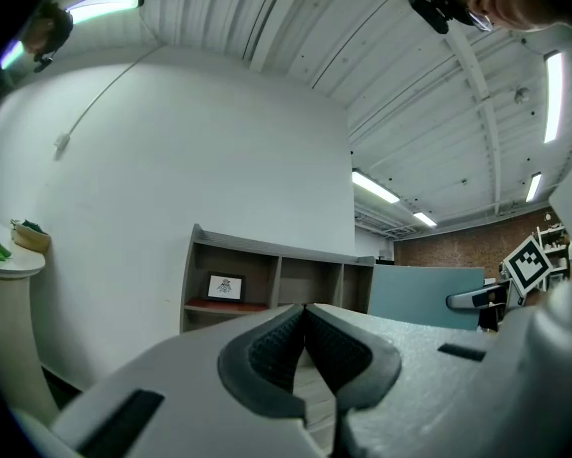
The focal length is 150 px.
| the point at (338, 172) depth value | 979 millimetres |
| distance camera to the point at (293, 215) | 763 millimetres |
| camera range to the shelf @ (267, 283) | 617 millimetres |
